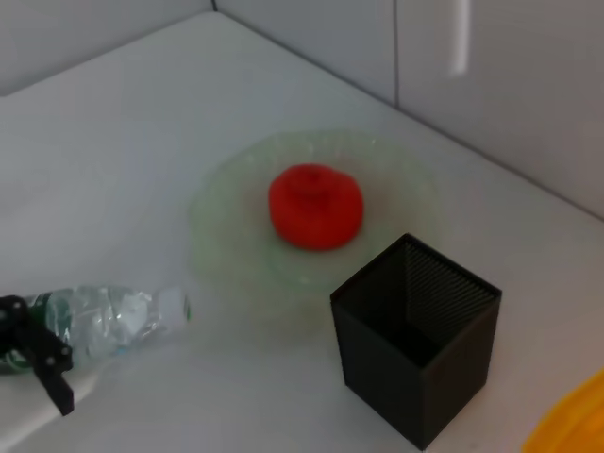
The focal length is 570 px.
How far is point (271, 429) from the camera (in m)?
0.400
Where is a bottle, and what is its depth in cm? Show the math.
Location: (99, 320)
Opposite edges: (103, 286), (117, 352)
Span in pixels = √((117 - 103)² + (352 - 286)²) = 67 px
Actual span ≈ 5.4 cm
Depth = focal length × actual span / span in pixels = 570 × 5.4 / 67 = 45.9 cm
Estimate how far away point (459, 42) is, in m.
0.529
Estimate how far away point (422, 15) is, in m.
0.548
